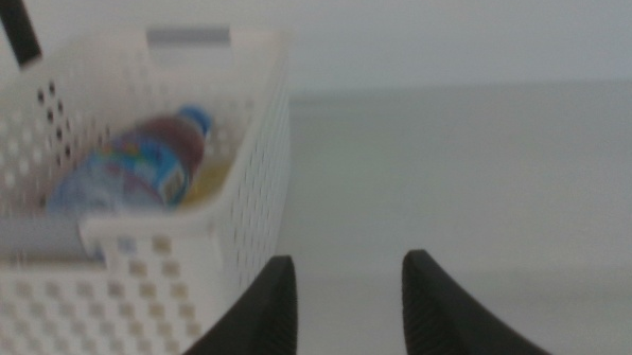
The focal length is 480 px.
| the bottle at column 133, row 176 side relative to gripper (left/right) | Left |
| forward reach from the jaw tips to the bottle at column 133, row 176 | 20.1 centimeters |
